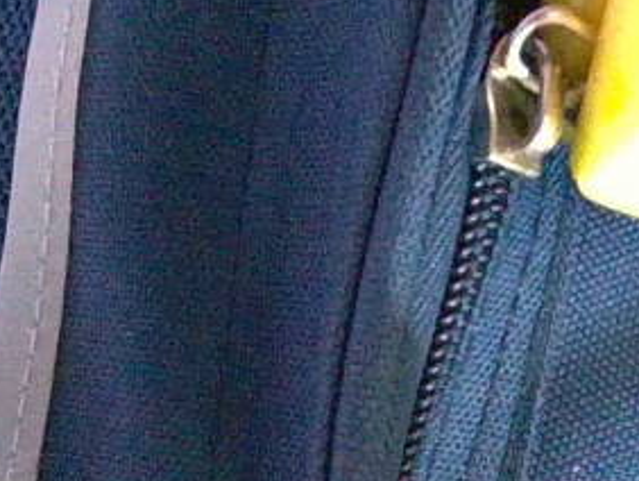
Prompt: distance camera pixel 57,21
In cm, please.
Response: 12.2 cm.

Prompt: What distance separates pixel 336,323 from pixel 19,203, in cm?
Response: 5.8 cm.

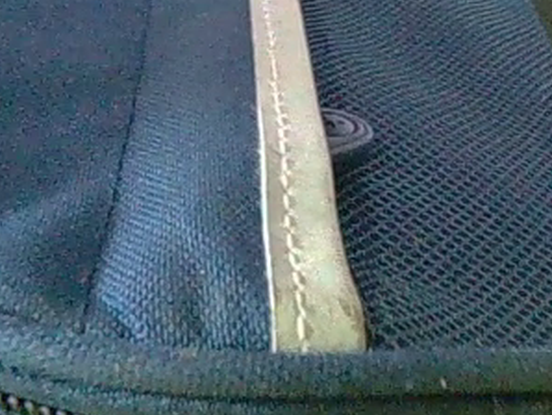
Prompt: distance camera pixel 93,397
In cm, please.
Response: 8.6 cm.

Prompt: What distance separates pixel 117,47 from pixel 71,326, in cm?
Response: 7.5 cm.

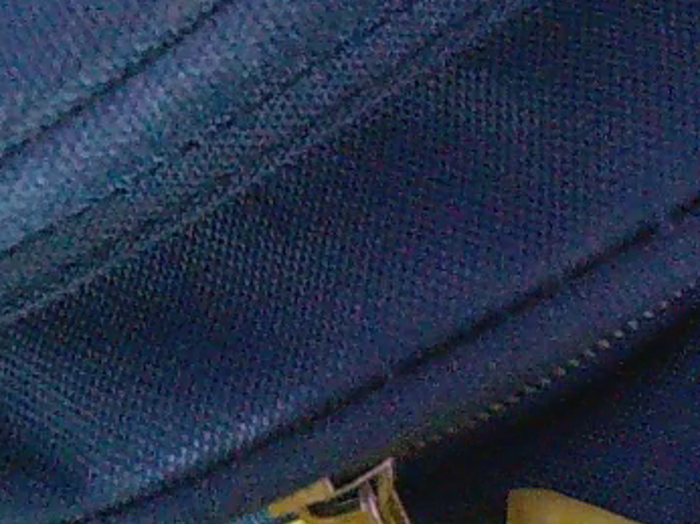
Prompt: distance camera pixel 448,255
In cm, please.
Response: 8.1 cm.

Prompt: What distance separates pixel 488,379 from pixel 381,292, in cm?
Response: 1.4 cm.

